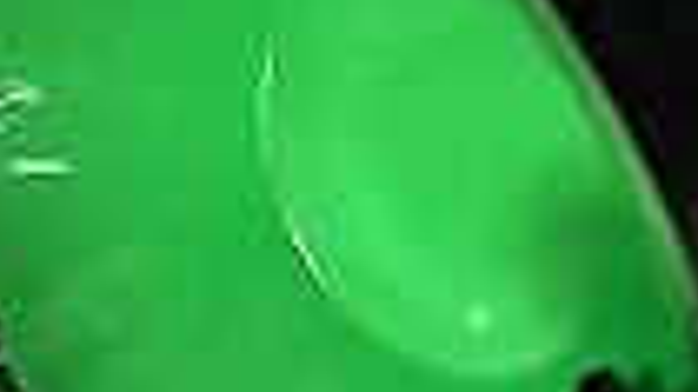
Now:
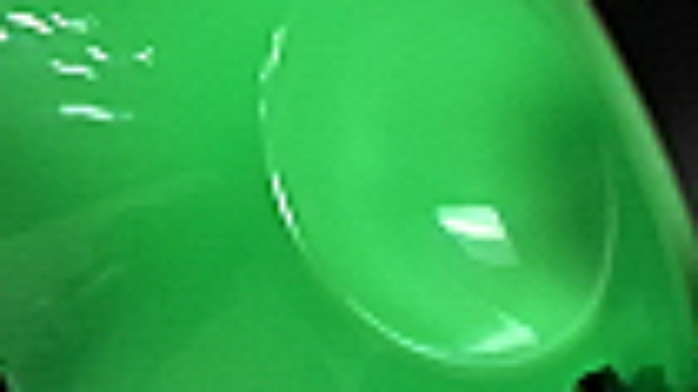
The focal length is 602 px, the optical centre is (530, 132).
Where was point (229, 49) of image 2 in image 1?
[248, 196]
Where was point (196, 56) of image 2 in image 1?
[217, 200]
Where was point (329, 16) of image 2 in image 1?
[345, 177]
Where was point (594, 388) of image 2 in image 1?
on the gripper
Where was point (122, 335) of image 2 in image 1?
out of view
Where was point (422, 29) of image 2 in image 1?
[430, 200]
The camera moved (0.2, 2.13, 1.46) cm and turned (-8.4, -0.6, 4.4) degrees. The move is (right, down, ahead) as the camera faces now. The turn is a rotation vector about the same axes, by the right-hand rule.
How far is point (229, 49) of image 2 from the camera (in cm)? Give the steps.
Match in image 1: (248, 196)
Lens distortion: small
Corrected for the turn = (248, 196) rotated by (8.4, 0.6, -4.4) degrees = (260, 128)
Shift in y = 128 - 49 = 79 px
Pixels from centre = 128 - 132 = -4 px
Depth = (focal length · move down - pixels from centre · move ahead) / shift = (602 · 2.13 - (-4) · 1.46) / 79 = (1282.26 - (-5.84)) / 79 = 1288.1 / 79 = 16.3 cm
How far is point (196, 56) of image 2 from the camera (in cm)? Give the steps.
Match in image 1: (217, 200)
Lens distortion: small
Corrected for the turn = (217, 200) rotated by (8.4, 0.6, -4.4) degrees = (230, 135)
Shift in y = 135 - 56 = 79 px
Pixels from centre = 135 - 132 = 3 px
Depth = (focal length · move down - pixels from centre · move ahead) / shift = (602 · 2.13 - 3 · 1.46) / 79 = (1282.26 - 4.38) / 79 = 1277.88 / 79 = 16.2 cm
